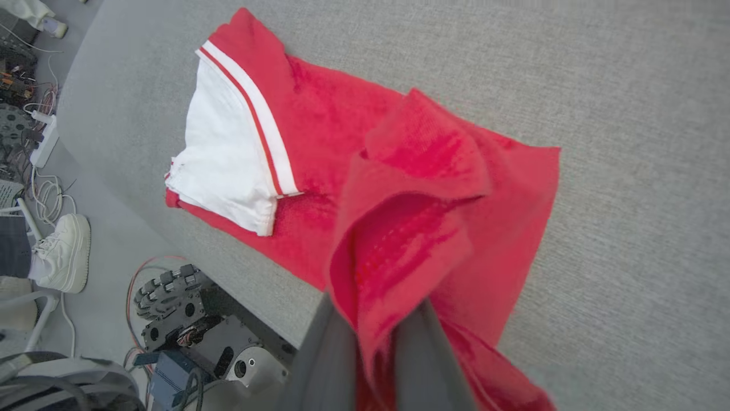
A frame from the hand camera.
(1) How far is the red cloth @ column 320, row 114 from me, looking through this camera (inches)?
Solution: 8.5 in
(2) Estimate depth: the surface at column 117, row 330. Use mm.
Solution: 869 mm
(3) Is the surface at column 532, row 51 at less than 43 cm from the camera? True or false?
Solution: true
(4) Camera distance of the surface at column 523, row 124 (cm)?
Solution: 16.9 cm
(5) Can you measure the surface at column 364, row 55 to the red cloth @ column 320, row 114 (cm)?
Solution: 5.9 cm
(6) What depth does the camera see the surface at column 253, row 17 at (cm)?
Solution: 25.5 cm
